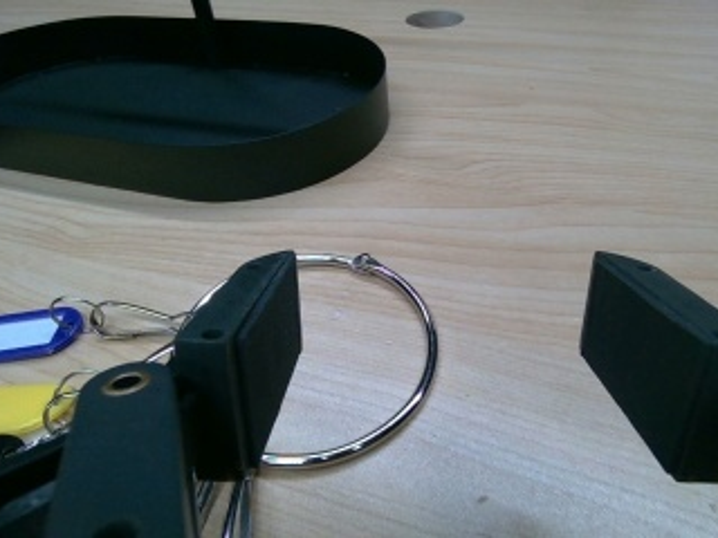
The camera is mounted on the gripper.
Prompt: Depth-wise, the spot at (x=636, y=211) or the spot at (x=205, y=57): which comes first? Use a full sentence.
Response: The nearer to the camera, of the spot at (x=636, y=211) and the spot at (x=205, y=57), is the spot at (x=636, y=211).

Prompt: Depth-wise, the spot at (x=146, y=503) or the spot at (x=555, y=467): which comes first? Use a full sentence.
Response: The nearer to the camera, of the spot at (x=146, y=503) and the spot at (x=555, y=467), is the spot at (x=146, y=503).

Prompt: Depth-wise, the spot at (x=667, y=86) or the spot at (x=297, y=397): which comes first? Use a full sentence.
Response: The nearer to the camera, of the spot at (x=667, y=86) and the spot at (x=297, y=397), is the spot at (x=297, y=397).

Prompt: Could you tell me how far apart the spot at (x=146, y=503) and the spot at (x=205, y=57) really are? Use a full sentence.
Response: In the real scene, the spot at (x=146, y=503) and the spot at (x=205, y=57) are separated by 364 mm, point to point.

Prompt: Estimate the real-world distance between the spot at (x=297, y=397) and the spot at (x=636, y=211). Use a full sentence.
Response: Measured point to point, the spot at (x=297, y=397) and the spot at (x=636, y=211) are 160 mm apart.

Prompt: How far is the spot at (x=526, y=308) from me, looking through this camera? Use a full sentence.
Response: The spot at (x=526, y=308) sits 169 mm from the camera.

